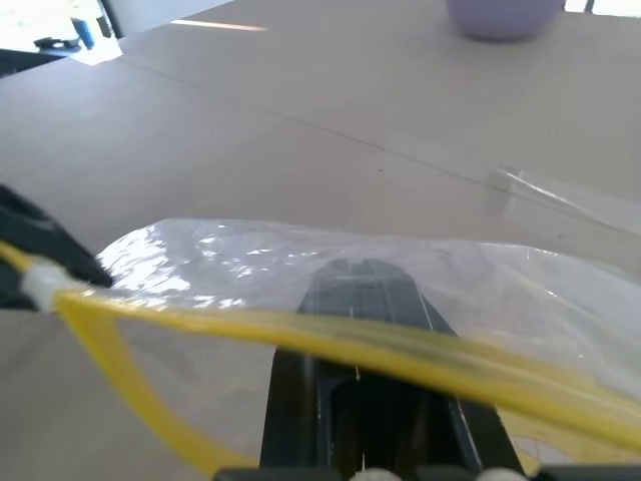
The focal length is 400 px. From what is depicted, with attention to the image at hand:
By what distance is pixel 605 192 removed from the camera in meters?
0.231

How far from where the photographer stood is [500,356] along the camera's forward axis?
75mm

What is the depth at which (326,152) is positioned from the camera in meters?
0.295

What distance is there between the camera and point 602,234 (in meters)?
0.208

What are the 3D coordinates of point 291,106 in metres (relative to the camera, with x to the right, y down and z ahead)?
(-0.023, -0.122, 0.357)

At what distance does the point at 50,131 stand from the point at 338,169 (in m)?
0.317

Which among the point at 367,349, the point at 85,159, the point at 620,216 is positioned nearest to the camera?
the point at 367,349

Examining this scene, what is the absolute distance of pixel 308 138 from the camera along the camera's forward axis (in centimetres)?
31.2

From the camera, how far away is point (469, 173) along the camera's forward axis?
0.259 meters

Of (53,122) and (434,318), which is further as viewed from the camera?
(53,122)

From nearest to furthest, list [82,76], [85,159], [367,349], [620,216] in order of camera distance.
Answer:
[367,349], [620,216], [85,159], [82,76]

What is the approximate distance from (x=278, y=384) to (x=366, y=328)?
0.75 inches

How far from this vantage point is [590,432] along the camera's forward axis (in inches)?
2.70

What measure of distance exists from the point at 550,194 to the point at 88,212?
0.304 meters

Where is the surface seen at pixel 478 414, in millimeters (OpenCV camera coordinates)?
(26, 28, 62)

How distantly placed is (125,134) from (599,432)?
399 millimetres

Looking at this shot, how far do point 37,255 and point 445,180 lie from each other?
22.3 cm

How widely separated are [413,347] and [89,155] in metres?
0.362

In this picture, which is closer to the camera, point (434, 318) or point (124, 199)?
point (434, 318)

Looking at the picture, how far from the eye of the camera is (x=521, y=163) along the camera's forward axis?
0.261 meters

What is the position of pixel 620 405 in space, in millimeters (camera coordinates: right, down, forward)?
(55, 30, 71)

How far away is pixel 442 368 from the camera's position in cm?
6.9

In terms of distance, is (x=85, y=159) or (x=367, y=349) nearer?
(x=367, y=349)
